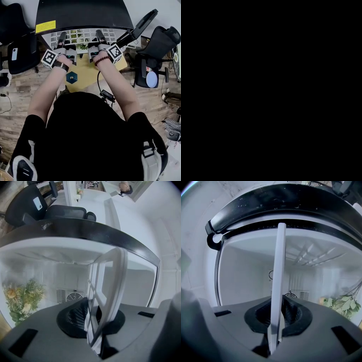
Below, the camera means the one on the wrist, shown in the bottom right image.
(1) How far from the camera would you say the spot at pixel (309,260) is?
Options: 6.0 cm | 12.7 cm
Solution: 12.7 cm
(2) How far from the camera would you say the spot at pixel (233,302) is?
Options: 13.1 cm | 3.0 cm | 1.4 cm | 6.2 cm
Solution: 13.1 cm
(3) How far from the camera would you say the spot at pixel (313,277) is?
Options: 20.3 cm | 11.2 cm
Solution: 20.3 cm
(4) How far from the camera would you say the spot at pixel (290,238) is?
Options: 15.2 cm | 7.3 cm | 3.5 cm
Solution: 7.3 cm
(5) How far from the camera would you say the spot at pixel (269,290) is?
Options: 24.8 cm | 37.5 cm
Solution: 24.8 cm
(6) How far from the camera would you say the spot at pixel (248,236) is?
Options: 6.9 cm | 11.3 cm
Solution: 6.9 cm
